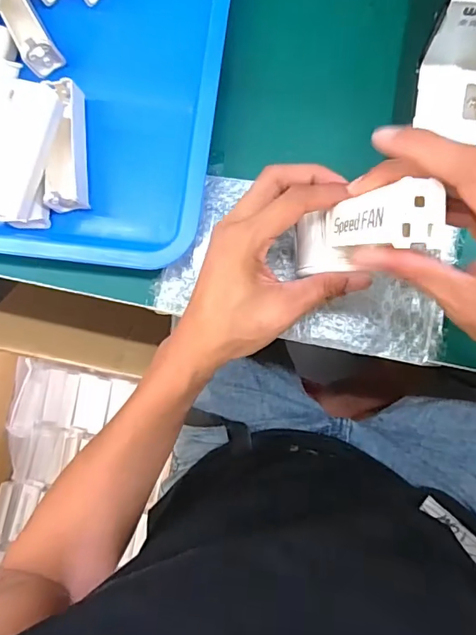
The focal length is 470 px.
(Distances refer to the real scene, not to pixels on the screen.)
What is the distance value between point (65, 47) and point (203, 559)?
0.43m

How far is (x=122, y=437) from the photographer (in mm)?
346

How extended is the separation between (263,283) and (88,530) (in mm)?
222

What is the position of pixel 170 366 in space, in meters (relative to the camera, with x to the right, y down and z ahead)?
(-0.047, 0.033, 0.333)

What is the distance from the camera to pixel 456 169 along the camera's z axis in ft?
0.67

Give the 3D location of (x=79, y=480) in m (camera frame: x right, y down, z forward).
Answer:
(-0.118, 0.120, 0.364)

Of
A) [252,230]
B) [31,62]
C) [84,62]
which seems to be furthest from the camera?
[84,62]

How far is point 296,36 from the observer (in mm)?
416

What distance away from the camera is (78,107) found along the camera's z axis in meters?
0.38

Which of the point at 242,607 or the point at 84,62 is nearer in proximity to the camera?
the point at 242,607

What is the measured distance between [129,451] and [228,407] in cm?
21.8

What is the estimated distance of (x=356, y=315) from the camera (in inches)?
14.10

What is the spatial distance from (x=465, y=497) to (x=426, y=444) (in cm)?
6.5

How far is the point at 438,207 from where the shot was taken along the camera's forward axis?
221 mm

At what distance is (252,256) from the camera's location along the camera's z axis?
11.72 inches

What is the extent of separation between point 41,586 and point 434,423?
0.43m

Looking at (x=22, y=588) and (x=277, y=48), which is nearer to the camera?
(x=22, y=588)

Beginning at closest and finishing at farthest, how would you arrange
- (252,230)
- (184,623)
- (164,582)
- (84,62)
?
(184,623) < (164,582) < (252,230) < (84,62)

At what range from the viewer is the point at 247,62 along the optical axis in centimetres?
41.6

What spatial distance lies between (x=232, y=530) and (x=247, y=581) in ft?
0.18

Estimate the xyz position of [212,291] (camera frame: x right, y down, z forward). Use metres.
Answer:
(-0.016, -0.018, 0.308)

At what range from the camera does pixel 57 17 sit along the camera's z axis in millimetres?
419

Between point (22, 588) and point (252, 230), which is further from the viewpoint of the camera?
point (22, 588)
